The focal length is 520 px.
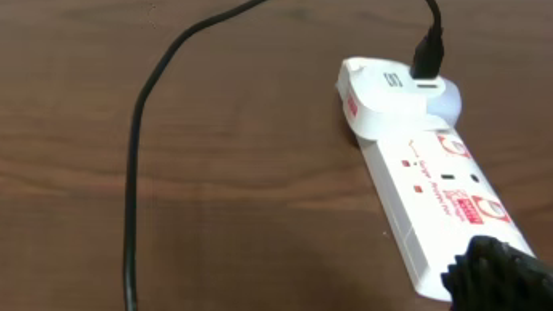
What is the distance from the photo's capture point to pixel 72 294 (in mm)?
258

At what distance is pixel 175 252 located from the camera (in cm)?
28.9

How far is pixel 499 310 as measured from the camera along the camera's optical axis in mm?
93

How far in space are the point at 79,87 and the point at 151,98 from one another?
0.060m

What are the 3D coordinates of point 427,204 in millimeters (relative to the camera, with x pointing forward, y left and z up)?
(304, -79, -26)

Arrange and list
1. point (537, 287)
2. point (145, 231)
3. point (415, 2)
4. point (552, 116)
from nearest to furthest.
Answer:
point (537, 287), point (145, 231), point (552, 116), point (415, 2)

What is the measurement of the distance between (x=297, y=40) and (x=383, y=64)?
0.134m

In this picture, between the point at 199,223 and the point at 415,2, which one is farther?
the point at 415,2

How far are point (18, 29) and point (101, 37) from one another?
0.267 feet

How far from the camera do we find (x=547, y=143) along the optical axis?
0.418 metres

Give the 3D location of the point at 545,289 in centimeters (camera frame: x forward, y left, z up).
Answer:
(8.3, -3.7, -1.9)

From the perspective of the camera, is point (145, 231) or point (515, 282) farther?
point (145, 231)

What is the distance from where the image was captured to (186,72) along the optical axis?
1.395 ft

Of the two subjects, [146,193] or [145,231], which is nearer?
[145,231]

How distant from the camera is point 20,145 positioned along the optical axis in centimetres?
33.3

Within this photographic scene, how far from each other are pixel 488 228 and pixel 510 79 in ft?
0.766

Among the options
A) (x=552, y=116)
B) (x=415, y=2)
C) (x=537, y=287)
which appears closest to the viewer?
(x=537, y=287)

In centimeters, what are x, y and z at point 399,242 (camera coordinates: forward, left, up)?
(31.4, -6.7, -4.8)

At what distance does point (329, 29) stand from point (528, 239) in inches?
10.32

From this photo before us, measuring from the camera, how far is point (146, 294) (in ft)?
0.870

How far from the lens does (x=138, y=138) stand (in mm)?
356

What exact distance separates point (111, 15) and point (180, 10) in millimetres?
70

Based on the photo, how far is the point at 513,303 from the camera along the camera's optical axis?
0.089 m
